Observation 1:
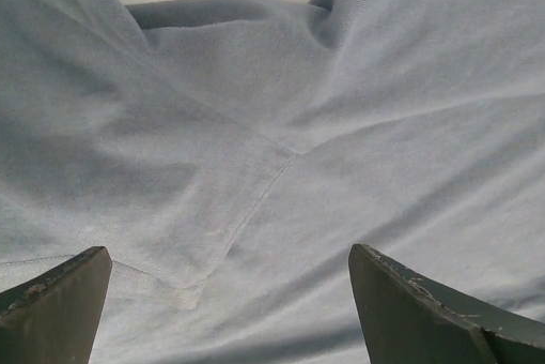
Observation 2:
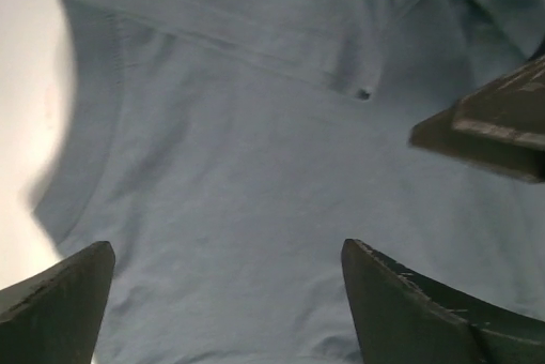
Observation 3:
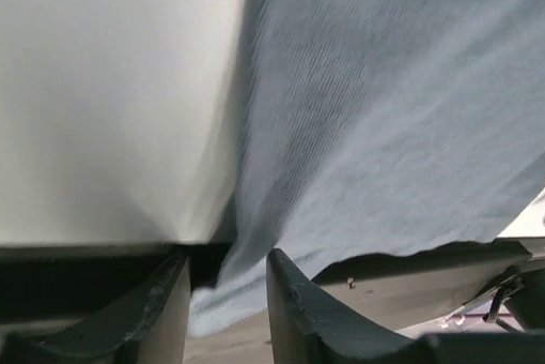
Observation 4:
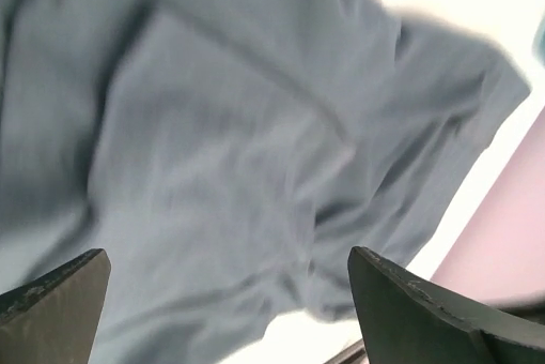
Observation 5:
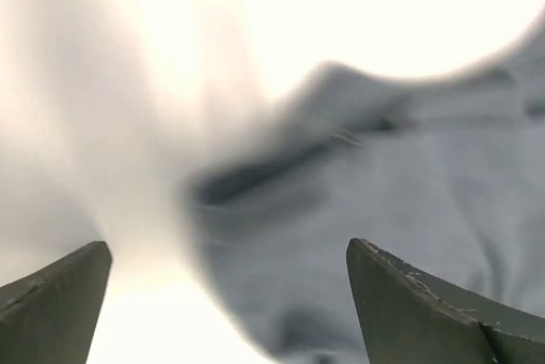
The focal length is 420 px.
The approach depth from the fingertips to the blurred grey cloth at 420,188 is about 5.1 cm.
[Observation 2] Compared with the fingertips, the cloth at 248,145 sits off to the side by 1.4 cm right.
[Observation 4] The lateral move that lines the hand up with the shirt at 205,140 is 0.9 cm left.
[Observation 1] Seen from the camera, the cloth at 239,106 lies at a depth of 18.6 cm.
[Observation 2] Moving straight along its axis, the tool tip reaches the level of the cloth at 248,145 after 12.3 cm.
